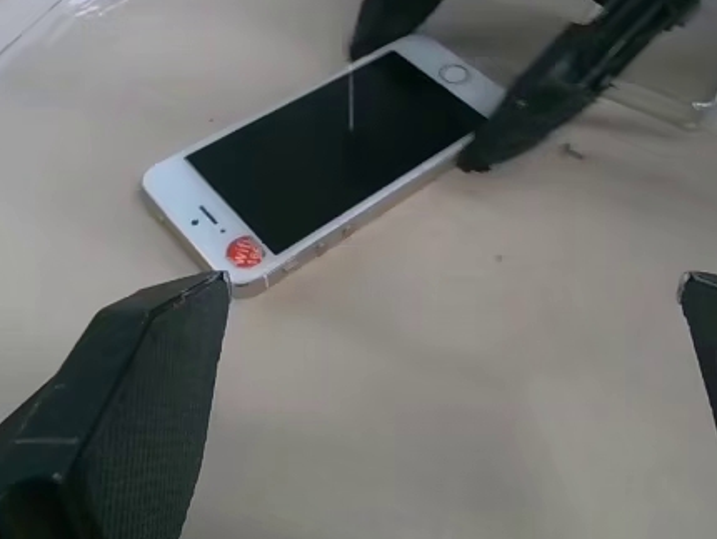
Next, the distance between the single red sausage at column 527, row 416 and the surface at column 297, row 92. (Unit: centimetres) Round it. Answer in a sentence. No single red sausage in view, so I can't say.
Along the viewing direction, how far away is the phone at column 329, row 152 in centimetres? Round it. Tell me briefly. Close to 21 centimeters.
